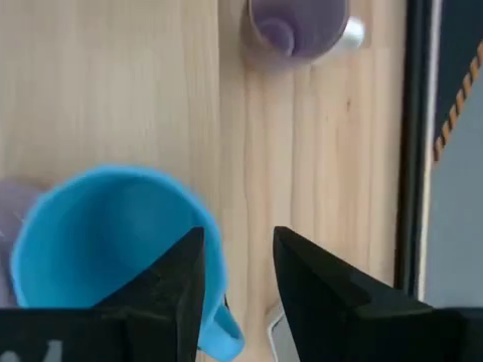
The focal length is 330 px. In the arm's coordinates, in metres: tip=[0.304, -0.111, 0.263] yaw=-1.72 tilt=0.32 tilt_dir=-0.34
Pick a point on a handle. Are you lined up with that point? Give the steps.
Handle: at (221, 341)
Spot straight below the gripper: (216, 201)
Error right in the picture ≈ -0.003 m
Error up in the picture ≈ -0.059 m
Picture right, in the arm's axes = (cos(yaw), sin(yaw)) = (cos(-1.72), sin(-1.72)) = (-0.149, -0.989)
Picture up, in the arm's axes = (-sin(yaw), cos(yaw)) = (0.989, -0.149)
Move = error right · picture right + error up · picture up = -0.003 · (-0.149, -0.989) + (-0.059) · (0.989, -0.149) = (-0.058, 0.012) m
Target = tip + move = (0.304, -0.111) + (-0.058, 0.012) = (0.246, -0.099) m
Distance to move = √((-0.058)² + 0.012²) = 0.059 m
Lined up (within 0.02 m)? 0.059 ≥ 0.02, so no
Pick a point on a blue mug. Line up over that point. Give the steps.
Blue mug: at (69, 257)
Spot straight below the gripper: (216, 201)
Error right in the picture ≈ -0.075 m
Error up in the picture ≈ -0.020 m
Picture right, in the arm's axes = (cos(yaw), sin(yaw)) = (cos(-1.72), sin(-1.72)) = (-0.149, -0.989)
Picture up, in the arm's axes = (-sin(yaw), cos(yaw)) = (0.989, -0.149)
Move = error right · picture right + error up · picture up = -0.075 · (-0.149, -0.989) + (-0.020) · (0.989, -0.149) = (-0.009, 0.077) m
Target = tip + move = (0.304, -0.111) + (-0.009, 0.077) = (0.295, -0.034) m
Distance to move = √((-0.009)² + 0.077²) = 0.078 m
Lined up to begin with (within 0.02 m)? 0.078 ≥ 0.02, so no
